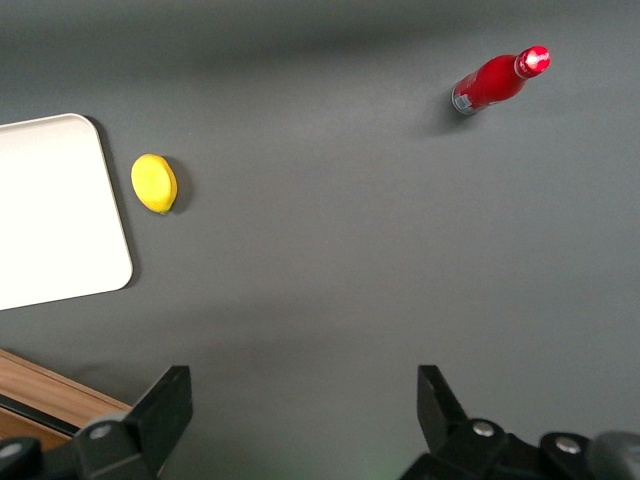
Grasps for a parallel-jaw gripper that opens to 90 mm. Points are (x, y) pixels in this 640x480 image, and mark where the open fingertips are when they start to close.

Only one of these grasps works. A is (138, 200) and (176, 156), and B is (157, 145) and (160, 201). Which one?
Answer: A

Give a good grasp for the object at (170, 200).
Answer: [[156, 213], [157, 152]]

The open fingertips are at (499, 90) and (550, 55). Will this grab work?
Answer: Yes

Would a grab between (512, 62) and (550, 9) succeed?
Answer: No

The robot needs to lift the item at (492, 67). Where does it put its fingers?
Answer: [[493, 56], [553, 76]]

